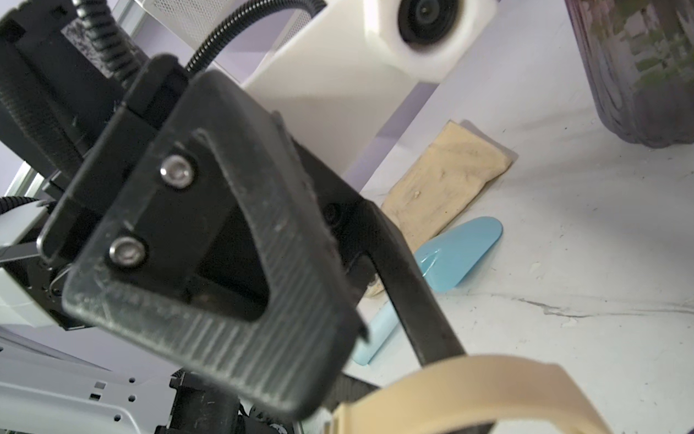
Tell me if the surface at (641, 0) is nearer to the camera than 60 cm.
A) Yes
B) No
A
Tell me if the surface at (613, 189) is nearer to the camera than 50 cm.
A) Yes
B) No
A
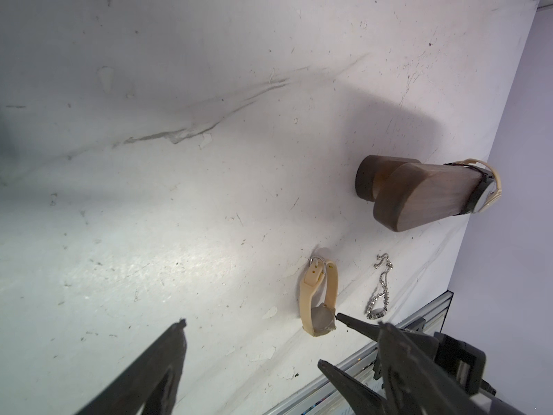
Tell me if the surface at (80, 233) is nearer to the camera than 30 cm.
A) No
B) Yes
B
Tell me if the surface at (503, 280) is nearer to the camera than 40 cm.
A) Yes
B) No
B
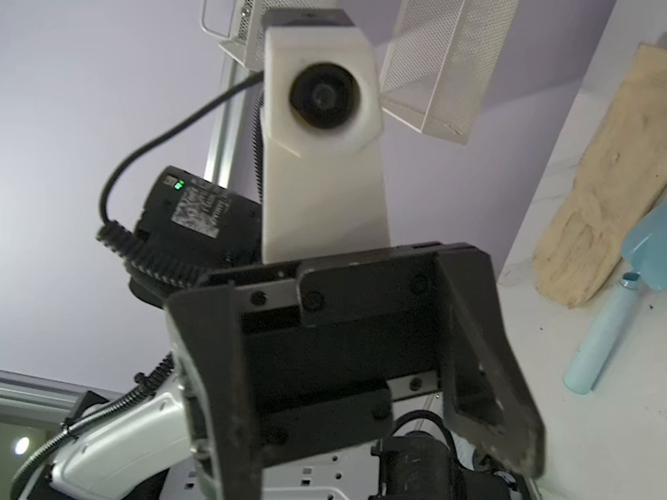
Tell me if the surface at (361, 386) is nearer to the camera than 9.8 cm.
A) No
B) Yes
A
Tell me if the surface at (282, 361) is nearer to the camera than 30 cm.
A) No
B) Yes
B
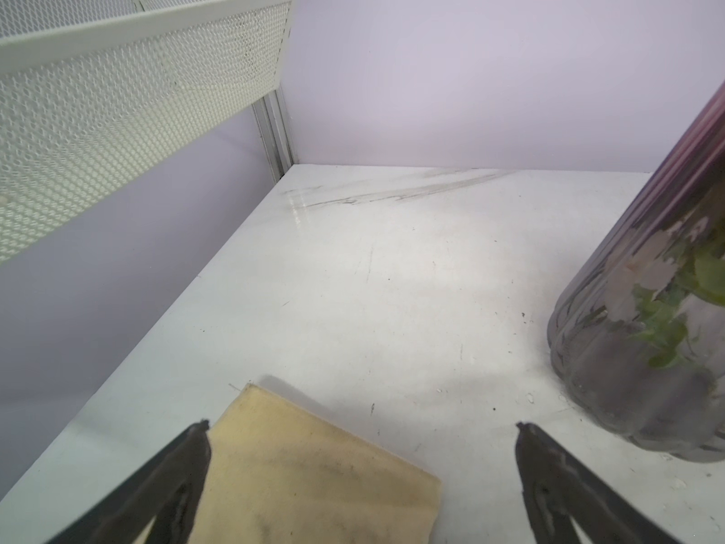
Tell me if the surface at (27, 374) is nearer to the camera than 34 cm.
A) No
B) Yes
B
Tell me if the surface at (229, 154) is nearer to the camera than 70 cm.
A) Yes
B) No
A
